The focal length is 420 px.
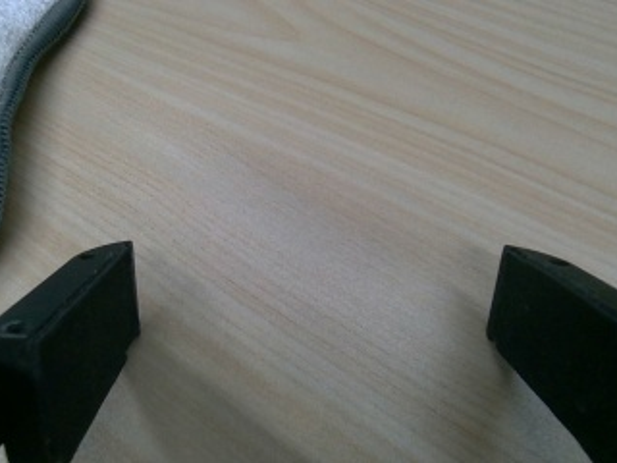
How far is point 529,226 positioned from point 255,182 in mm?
77

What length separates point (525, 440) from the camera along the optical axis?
0.094m

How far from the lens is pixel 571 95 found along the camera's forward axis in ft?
0.482

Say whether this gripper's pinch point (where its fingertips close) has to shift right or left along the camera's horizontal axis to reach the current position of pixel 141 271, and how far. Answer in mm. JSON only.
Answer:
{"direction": "left", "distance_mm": 42}

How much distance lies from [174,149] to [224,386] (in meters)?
0.070

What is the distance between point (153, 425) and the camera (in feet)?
0.290

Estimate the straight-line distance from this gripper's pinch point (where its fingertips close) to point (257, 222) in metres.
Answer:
0.016

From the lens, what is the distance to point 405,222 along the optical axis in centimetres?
11.8

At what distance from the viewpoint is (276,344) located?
0.324 feet

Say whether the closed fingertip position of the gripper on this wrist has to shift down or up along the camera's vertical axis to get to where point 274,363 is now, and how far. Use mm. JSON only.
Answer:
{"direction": "down", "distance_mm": 24}

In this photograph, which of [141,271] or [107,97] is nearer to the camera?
[141,271]

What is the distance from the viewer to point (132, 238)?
10.8cm

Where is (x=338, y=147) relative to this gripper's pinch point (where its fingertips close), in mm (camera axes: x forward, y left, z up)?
(16, -10, 32)

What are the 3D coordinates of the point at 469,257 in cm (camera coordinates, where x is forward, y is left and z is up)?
(11.4, -4.2, -0.7)

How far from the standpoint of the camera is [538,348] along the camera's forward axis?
7.7cm

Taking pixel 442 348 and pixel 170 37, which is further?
pixel 170 37

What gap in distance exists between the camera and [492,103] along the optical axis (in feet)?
0.468

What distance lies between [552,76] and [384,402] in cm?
12.6

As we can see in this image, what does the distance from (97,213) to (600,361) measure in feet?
0.373

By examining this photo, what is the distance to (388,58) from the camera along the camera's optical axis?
0.490 ft

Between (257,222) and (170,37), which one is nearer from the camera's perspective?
(257,222)

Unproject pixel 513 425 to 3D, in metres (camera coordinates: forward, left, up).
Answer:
(0.096, -0.045, -0.043)

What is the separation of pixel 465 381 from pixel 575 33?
13.9cm

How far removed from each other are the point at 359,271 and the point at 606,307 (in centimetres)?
5.4

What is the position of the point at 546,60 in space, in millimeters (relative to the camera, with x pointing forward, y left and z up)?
(155, -83, 60)

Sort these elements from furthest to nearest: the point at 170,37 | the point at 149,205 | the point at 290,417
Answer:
1. the point at 170,37
2. the point at 149,205
3. the point at 290,417

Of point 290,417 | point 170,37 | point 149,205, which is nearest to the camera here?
point 290,417
